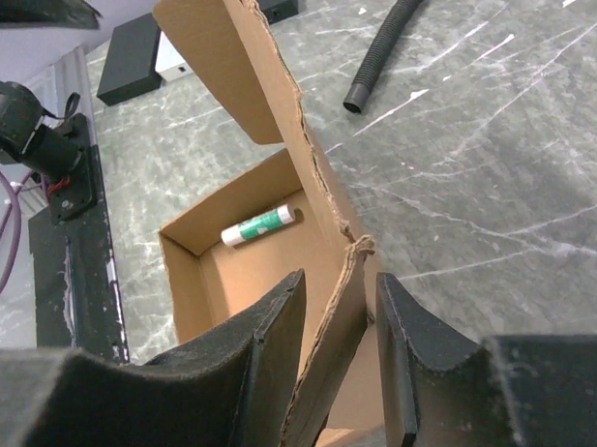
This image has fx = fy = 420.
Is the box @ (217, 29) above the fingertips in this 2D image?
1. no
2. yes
2. yes
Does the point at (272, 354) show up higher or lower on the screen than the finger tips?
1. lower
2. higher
1. lower
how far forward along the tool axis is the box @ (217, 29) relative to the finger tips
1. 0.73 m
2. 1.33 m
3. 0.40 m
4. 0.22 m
4. 0.22 m
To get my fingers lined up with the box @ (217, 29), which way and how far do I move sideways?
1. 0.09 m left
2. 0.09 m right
1. 0.09 m left
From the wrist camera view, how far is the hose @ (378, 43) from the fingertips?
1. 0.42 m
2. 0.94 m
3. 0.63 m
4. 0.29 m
1. 0.42 m
